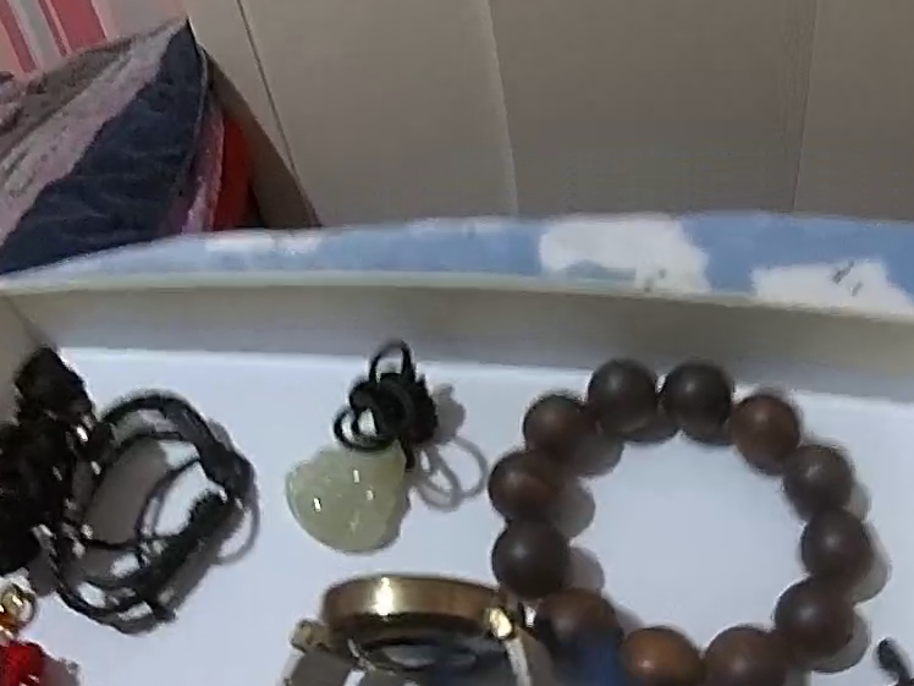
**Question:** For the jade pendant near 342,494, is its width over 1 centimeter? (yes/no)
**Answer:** Yes

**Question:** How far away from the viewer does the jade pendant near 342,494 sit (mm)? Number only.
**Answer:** 189

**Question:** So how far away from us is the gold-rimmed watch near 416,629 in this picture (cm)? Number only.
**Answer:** 13.9

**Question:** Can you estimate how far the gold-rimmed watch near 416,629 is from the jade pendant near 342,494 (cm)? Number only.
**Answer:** 6.1

